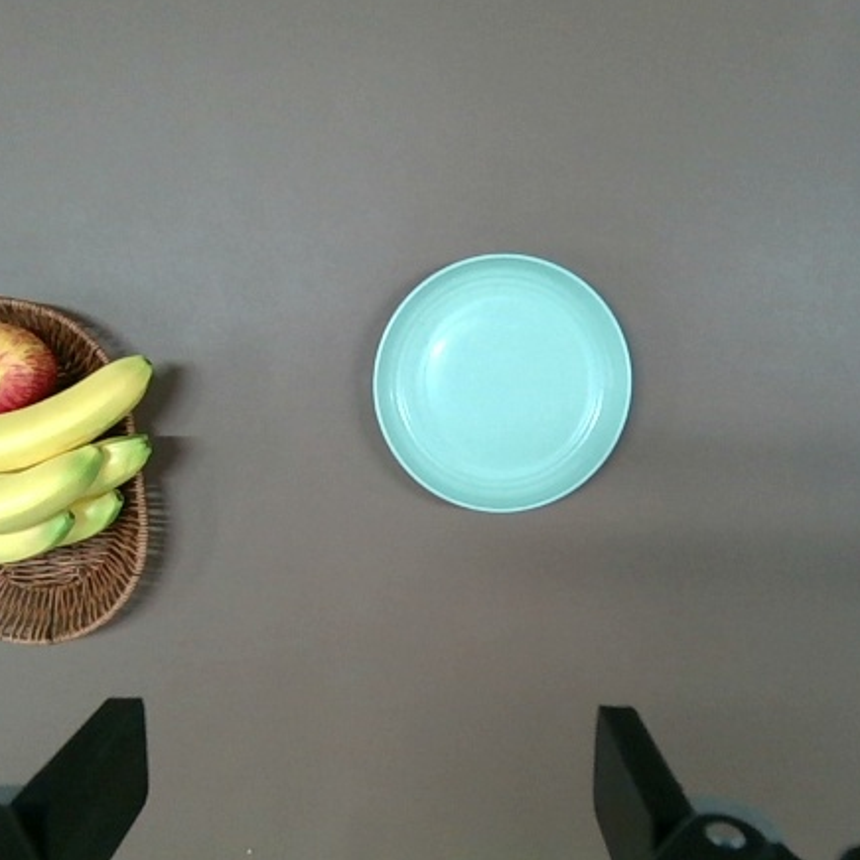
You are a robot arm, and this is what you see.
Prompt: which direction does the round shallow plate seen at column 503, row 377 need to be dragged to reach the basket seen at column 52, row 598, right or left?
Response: Left.

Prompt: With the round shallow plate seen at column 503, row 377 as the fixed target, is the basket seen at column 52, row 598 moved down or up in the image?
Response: Up.

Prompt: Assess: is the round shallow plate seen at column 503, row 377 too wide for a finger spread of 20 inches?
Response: Nope.

